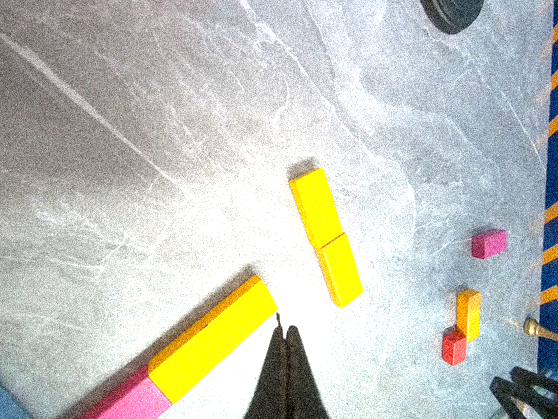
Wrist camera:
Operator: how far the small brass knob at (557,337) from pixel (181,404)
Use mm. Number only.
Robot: 593
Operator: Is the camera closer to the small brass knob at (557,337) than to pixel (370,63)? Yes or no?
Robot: No
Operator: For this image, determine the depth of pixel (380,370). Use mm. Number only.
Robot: 267
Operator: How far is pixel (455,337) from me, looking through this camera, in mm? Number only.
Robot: 314
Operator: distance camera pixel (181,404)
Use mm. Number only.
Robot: 181
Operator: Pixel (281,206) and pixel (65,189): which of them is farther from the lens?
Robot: pixel (281,206)
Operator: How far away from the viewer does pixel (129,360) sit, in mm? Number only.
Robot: 164
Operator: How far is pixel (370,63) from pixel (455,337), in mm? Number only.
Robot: 347
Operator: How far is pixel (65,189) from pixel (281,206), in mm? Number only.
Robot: 141
